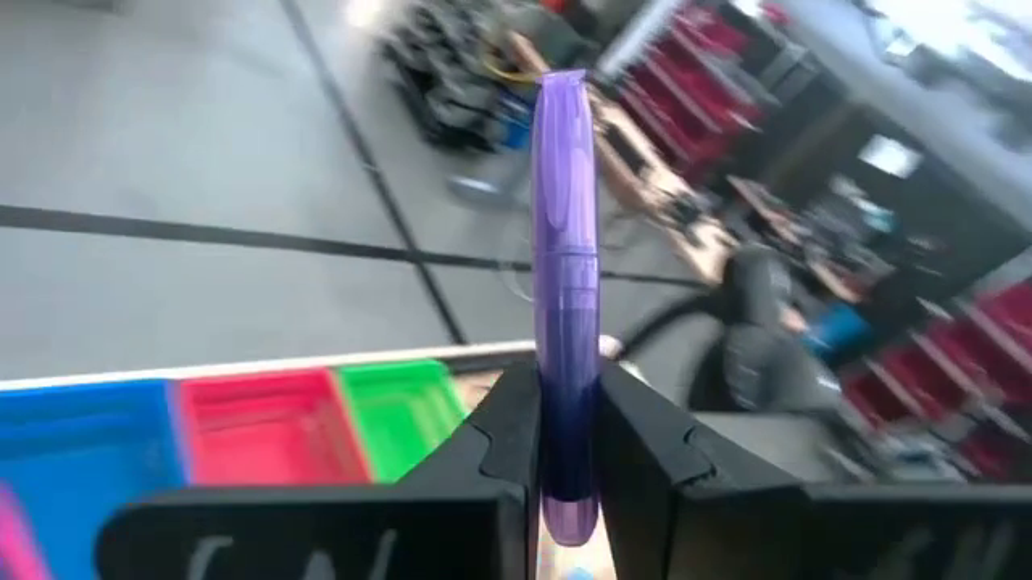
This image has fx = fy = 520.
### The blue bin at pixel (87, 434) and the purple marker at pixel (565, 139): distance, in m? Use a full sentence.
A string stretched from the blue bin at pixel (87, 434) to the purple marker at pixel (565, 139) would measure 0.379 m.

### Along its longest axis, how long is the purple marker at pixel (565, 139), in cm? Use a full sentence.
At its longest, the purple marker at pixel (565, 139) measures roughly 8.7 cm.

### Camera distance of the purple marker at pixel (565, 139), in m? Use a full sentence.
The purple marker at pixel (565, 139) sits 0.094 m from the camera.

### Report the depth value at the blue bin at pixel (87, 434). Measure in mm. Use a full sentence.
The blue bin at pixel (87, 434) appears at a camera distance of 323 mm.

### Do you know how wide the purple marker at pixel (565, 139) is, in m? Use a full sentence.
Edge to edge, the purple marker at pixel (565, 139) spans 0.011 m.

